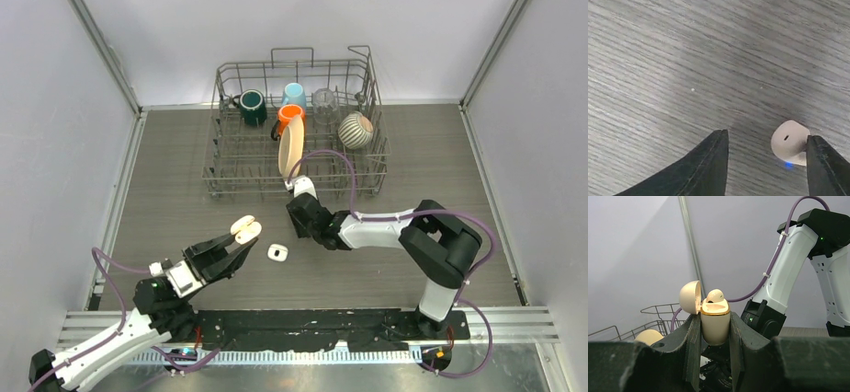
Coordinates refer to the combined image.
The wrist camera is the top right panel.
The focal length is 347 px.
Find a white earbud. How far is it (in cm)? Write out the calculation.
Location: (788, 141)
Opposite edges: (787, 162), (793, 120)
Apparent size = sqrt((793 - 787)^2 + (162 - 120)^2) = 42 px
Real size ≈ 1.9 cm
Distance = focal length * real size / apparent size = 347 * 1.9 / 42 = 15.7 cm
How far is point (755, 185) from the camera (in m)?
0.160
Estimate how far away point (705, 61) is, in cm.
15.5
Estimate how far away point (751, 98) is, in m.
0.157
